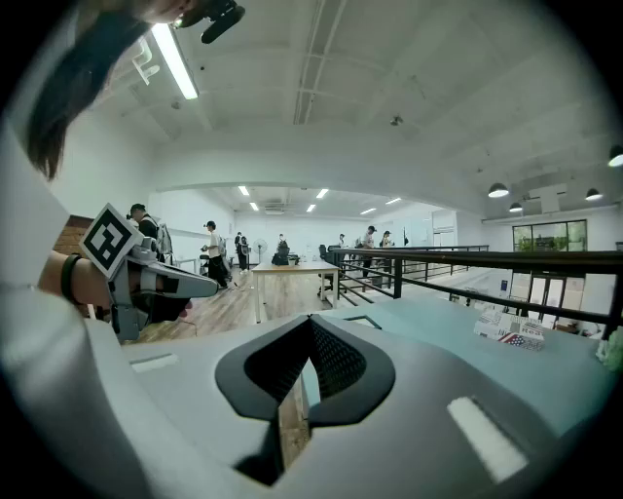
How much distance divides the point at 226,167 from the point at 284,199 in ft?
10.218

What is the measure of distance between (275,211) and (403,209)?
4.730 meters

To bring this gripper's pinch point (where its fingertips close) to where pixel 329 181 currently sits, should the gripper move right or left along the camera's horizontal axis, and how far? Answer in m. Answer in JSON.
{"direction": "right", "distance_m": 0.318}

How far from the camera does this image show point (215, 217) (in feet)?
14.923

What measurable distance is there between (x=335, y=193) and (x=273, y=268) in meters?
3.883

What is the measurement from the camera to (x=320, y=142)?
2.335 meters

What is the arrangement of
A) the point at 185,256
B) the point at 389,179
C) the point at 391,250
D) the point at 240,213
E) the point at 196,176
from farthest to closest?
the point at 240,213 > the point at 185,256 > the point at 389,179 > the point at 196,176 > the point at 391,250

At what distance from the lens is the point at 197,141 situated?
198.7 centimetres

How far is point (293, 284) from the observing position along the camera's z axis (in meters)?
3.757

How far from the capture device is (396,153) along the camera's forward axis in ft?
8.358

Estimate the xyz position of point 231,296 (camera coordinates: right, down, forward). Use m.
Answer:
(-1.696, 1.150, 2.740)

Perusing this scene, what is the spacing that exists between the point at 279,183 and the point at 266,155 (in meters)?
0.558

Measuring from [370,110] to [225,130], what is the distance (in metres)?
2.645

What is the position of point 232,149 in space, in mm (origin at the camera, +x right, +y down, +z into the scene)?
(-1393, -1618, 2119)

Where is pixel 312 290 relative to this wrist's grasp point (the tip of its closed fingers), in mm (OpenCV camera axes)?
(33, 1059, 3121)

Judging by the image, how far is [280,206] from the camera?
208.19 inches

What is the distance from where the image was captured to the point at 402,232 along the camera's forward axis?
15.100 feet

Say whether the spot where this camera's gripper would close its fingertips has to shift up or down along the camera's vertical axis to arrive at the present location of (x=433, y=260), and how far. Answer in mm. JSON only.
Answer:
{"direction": "down", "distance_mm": 65}

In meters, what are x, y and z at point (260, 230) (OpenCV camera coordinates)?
(-1.949, -0.441, 5.349)

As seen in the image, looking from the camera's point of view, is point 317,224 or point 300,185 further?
point 317,224

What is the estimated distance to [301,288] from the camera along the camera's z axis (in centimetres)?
335.9

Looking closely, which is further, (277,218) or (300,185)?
(277,218)

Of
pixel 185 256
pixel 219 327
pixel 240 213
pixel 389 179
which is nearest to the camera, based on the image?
pixel 219 327

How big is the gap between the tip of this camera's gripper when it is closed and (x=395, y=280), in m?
1.270

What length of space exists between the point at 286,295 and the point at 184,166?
3.215m

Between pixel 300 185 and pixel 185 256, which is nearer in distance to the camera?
pixel 300 185

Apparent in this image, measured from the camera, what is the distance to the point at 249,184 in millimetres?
2318
